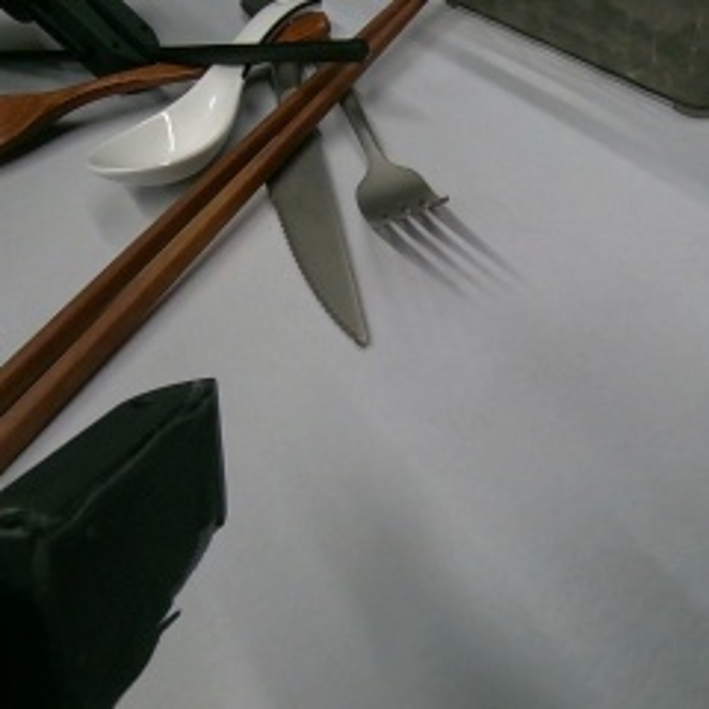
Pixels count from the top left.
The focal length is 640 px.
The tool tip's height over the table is 4 centimetres.
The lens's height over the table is 13 centimetres.
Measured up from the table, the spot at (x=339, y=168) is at 0 centimetres.
